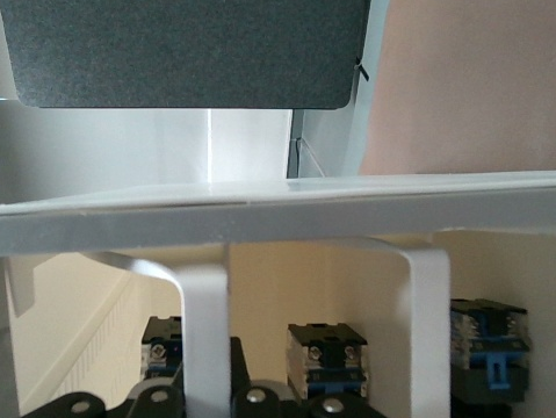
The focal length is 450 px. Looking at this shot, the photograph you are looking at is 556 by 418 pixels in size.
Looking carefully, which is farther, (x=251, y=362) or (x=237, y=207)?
(x=251, y=362)

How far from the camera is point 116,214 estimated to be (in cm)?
11.2

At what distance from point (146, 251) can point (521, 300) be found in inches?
6.38

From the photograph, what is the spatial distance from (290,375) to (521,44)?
0.28 metres

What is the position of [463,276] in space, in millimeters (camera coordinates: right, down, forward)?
(90, 33, 224)

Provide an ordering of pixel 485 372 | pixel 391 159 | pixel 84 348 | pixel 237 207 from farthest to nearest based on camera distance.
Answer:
1. pixel 391 159
2. pixel 84 348
3. pixel 485 372
4. pixel 237 207

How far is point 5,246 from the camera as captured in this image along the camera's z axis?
109mm

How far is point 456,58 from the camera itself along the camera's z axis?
1.324 ft

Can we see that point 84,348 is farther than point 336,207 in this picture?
Yes

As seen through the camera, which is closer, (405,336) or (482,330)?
(405,336)

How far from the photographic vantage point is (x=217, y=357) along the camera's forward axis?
118 millimetres

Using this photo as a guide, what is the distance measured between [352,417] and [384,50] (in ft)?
1.68

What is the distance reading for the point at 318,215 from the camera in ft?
0.40

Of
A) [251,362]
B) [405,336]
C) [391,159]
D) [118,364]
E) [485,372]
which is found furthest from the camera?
[391,159]

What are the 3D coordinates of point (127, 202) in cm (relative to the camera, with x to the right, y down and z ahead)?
(-3.9, -0.2, 11.5)

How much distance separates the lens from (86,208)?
0.11 metres

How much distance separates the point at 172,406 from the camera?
116 millimetres

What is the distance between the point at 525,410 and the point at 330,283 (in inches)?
3.89

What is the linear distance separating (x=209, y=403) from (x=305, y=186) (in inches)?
2.78

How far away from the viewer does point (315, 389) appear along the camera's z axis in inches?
7.76

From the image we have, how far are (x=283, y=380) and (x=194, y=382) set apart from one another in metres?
0.13

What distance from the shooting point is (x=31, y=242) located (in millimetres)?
110

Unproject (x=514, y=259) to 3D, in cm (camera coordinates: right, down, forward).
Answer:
(10.1, 2.2, 19.9)
